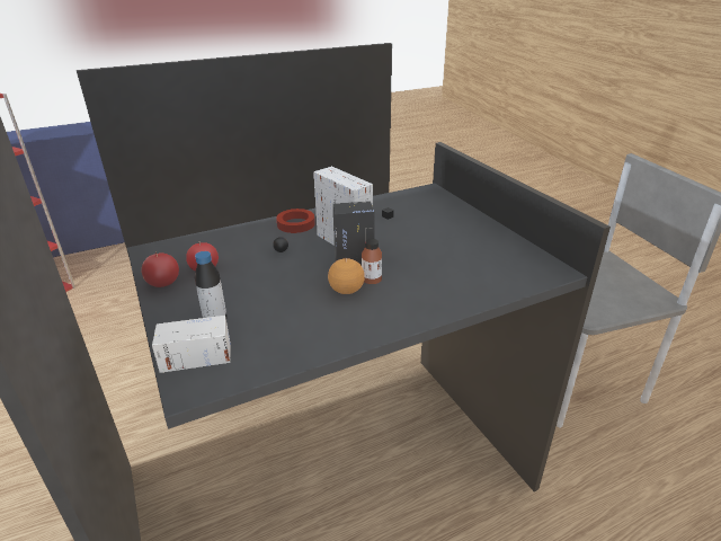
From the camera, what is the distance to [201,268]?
1.030 m

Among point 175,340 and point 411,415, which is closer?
point 175,340

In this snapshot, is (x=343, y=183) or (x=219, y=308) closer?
(x=219, y=308)

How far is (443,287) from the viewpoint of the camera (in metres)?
1.208

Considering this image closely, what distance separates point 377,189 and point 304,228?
27.57 inches

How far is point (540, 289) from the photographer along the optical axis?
1.200 m

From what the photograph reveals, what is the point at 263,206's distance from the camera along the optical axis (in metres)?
1.891

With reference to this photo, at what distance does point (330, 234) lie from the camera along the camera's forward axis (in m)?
1.380

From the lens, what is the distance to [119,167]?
161.0cm

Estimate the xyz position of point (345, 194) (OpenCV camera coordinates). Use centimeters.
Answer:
(-3.7, -18.5, 126.3)

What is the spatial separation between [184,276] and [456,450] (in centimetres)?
111.8

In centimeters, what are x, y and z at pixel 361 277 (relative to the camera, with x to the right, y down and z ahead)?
(0.1, 1.6, 115.8)

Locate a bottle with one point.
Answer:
[372,262]

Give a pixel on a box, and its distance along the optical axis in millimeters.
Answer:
[192,344], 954 millimeters

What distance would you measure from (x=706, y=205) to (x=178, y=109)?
166.0 cm

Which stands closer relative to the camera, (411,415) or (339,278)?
(339,278)

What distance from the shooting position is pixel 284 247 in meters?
1.337

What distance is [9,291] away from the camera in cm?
83.5

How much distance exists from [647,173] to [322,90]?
3.800 feet
